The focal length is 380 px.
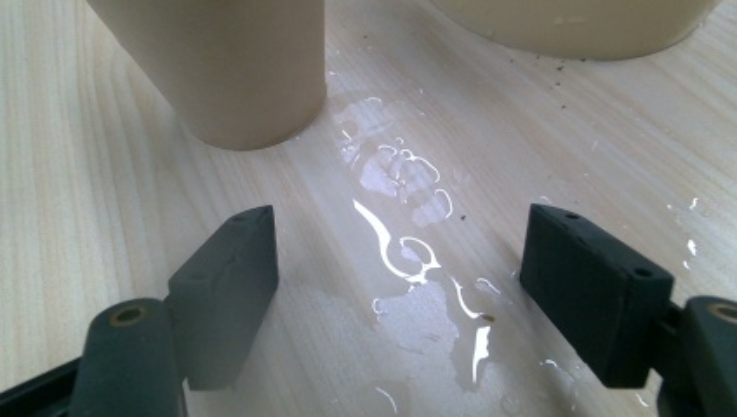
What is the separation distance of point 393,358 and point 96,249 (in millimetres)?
92

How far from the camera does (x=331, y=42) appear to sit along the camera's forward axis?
15.7 cm

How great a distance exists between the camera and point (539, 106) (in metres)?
0.138

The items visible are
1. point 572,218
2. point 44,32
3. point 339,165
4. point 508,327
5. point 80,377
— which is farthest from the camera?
point 44,32

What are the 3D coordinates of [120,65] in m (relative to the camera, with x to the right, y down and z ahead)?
(-0.100, -0.058, 0.151)

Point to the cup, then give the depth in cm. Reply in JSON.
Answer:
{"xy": [235, 59], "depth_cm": 9.6}

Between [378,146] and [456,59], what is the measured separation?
2.15 inches

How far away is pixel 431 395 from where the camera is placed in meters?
0.091

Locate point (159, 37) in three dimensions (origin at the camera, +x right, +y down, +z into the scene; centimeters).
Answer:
(-4.9, -4.0, 8.7)

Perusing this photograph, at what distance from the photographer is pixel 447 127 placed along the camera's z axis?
13.3cm

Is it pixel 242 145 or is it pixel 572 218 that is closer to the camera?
pixel 572 218

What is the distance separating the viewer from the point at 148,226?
0.375ft

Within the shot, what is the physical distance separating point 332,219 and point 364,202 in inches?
0.44

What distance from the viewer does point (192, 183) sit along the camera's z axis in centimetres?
12.2

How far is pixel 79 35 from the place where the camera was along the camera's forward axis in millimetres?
161

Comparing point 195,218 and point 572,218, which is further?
point 195,218

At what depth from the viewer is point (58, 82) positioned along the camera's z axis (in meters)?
0.146

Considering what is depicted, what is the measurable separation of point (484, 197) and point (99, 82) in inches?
5.93
